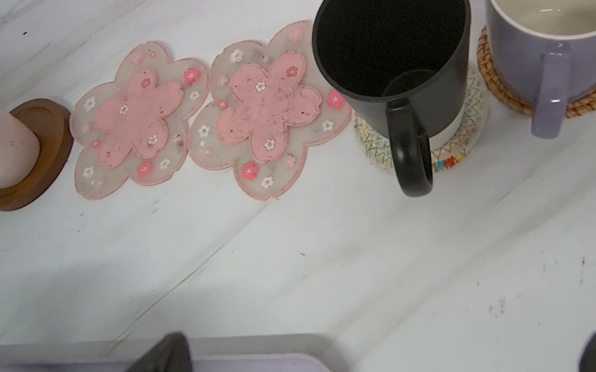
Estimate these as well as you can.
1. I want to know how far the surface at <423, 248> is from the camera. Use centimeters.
26.7
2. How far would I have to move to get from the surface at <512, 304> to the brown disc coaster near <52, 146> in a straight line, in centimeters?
43.4
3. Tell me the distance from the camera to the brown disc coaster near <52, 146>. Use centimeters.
44.5
